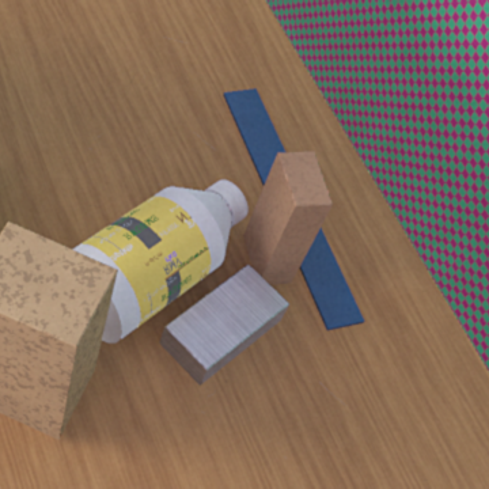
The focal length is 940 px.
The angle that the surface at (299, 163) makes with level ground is 0 degrees.
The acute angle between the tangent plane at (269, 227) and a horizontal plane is 90 degrees.
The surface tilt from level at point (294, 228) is 90 degrees.
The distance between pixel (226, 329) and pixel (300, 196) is 3.7 in.
